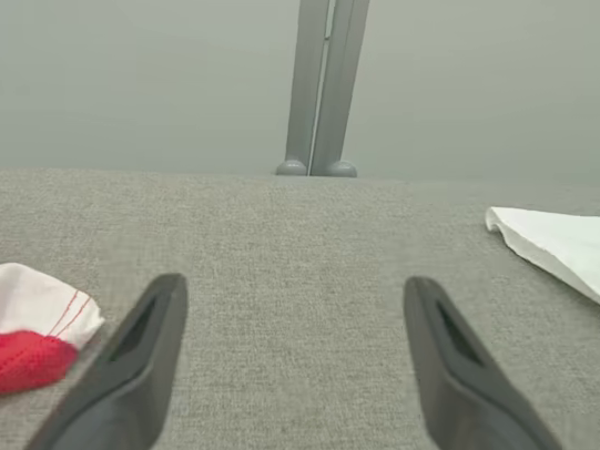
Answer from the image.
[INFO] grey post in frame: Yes.
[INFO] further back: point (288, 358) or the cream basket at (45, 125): Cream basket not visible.
